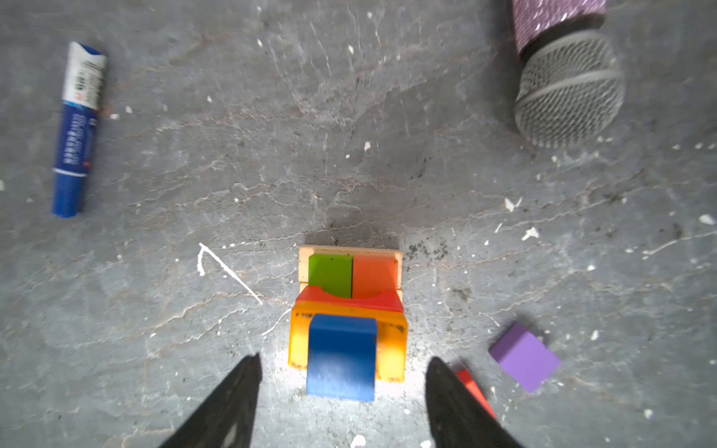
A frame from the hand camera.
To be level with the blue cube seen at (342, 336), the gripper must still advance 15 mm.
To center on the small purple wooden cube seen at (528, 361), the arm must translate right.
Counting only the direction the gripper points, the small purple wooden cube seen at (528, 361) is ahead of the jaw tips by 49 mm.
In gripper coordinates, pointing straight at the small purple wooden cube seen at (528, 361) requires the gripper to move down.
